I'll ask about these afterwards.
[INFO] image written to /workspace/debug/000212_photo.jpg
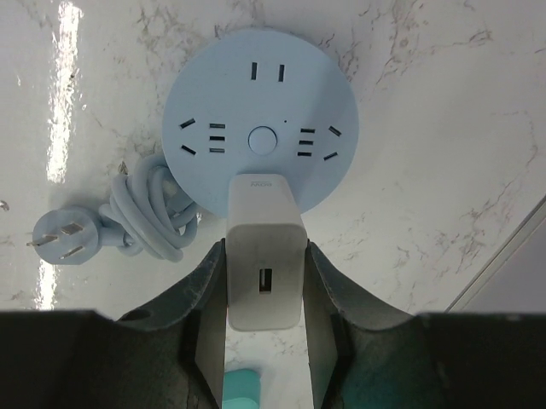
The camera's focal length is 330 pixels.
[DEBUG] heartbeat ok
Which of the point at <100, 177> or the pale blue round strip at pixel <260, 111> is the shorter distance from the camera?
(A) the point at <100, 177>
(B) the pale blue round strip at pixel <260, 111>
B
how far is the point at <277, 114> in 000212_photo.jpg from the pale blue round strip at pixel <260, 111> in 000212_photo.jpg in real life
0.9 cm
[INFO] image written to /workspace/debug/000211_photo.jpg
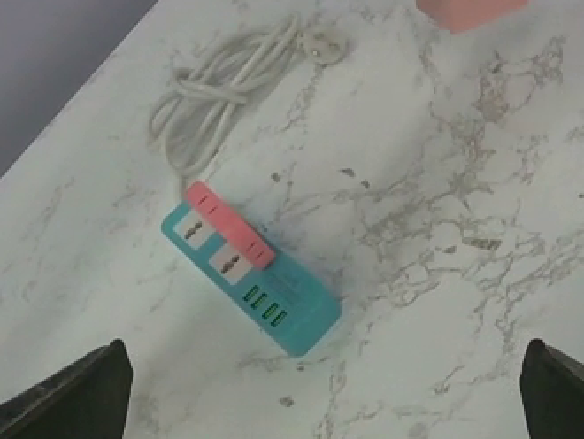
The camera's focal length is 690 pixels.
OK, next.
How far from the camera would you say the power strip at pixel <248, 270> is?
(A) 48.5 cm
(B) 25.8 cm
A
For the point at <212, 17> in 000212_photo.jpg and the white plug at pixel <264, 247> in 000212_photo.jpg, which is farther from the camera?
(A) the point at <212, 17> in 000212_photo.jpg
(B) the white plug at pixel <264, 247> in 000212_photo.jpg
A
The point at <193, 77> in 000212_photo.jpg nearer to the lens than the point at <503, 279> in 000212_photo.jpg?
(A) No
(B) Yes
B
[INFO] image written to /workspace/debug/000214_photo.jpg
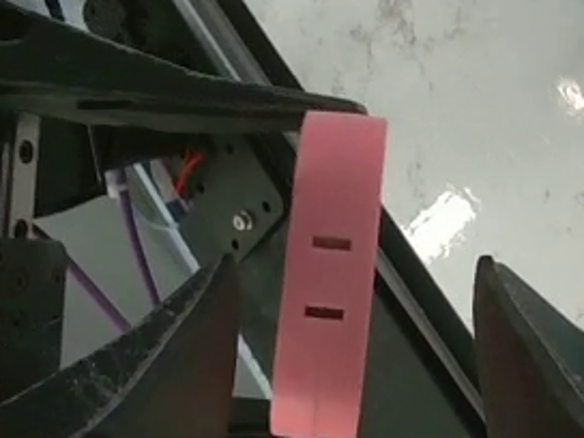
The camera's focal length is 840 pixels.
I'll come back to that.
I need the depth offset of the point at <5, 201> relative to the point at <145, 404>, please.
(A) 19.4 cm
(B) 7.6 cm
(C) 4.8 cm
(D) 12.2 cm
D
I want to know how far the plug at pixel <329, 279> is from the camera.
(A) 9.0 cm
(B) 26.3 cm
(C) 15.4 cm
C
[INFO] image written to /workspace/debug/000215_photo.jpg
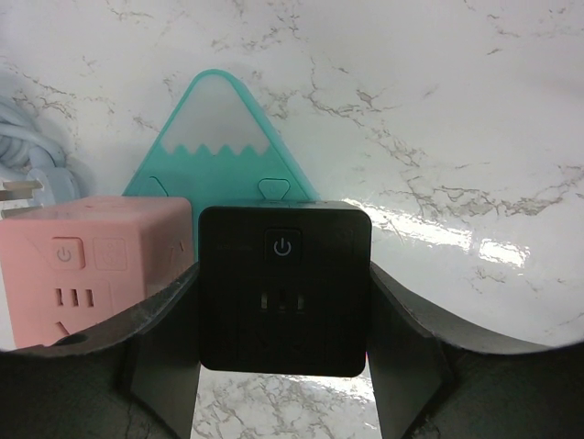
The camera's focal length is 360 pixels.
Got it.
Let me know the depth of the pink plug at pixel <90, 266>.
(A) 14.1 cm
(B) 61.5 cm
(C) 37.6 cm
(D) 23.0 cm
A
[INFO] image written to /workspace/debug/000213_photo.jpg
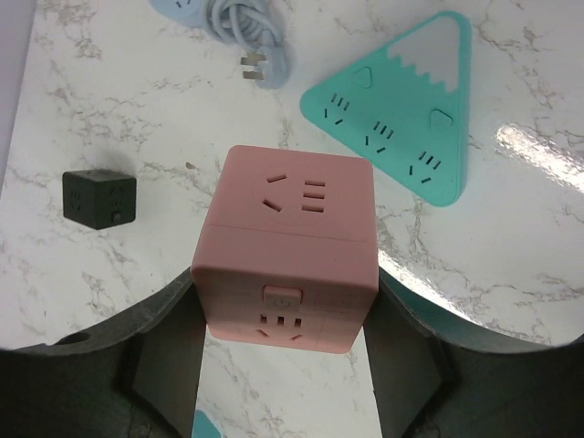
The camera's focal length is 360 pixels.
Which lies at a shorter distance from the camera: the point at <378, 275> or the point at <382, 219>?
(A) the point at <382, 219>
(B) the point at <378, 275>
B
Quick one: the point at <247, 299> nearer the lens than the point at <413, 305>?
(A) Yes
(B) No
B
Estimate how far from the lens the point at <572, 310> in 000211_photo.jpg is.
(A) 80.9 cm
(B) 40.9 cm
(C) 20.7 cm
B
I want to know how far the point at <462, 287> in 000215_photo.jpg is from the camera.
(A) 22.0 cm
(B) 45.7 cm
A
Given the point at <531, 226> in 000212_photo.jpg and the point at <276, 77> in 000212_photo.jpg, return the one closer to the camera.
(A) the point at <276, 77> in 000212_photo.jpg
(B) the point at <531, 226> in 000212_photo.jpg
A
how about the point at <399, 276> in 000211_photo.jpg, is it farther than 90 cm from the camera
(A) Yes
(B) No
B
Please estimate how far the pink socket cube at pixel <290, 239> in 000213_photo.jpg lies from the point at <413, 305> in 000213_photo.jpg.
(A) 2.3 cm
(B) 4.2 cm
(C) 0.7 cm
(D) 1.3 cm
B
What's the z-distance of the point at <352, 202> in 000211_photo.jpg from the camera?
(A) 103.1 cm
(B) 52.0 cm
B
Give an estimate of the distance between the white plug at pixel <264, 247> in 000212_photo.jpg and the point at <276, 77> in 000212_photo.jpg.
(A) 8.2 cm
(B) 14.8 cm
A
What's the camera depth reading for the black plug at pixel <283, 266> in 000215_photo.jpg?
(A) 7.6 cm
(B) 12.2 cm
B
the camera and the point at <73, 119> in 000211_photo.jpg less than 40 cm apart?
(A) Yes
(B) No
B
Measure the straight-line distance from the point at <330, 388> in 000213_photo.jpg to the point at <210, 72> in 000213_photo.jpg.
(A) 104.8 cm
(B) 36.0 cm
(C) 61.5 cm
B
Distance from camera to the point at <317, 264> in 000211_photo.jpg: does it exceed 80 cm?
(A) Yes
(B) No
B
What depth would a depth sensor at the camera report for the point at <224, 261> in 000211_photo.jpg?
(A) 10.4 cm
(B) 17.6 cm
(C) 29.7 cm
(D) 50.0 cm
D
